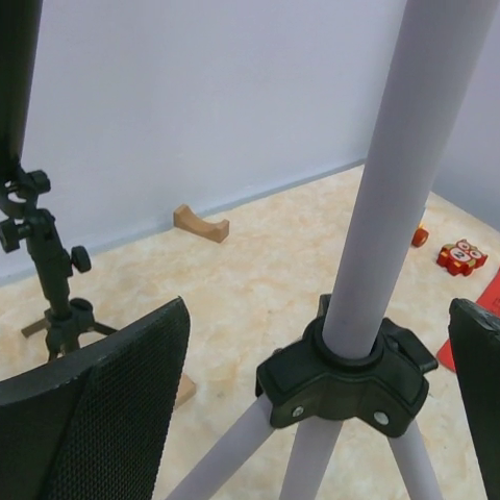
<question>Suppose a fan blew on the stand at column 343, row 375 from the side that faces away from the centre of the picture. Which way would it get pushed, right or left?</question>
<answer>Left</answer>
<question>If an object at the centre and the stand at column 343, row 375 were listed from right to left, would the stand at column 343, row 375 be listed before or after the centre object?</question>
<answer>Before</answer>
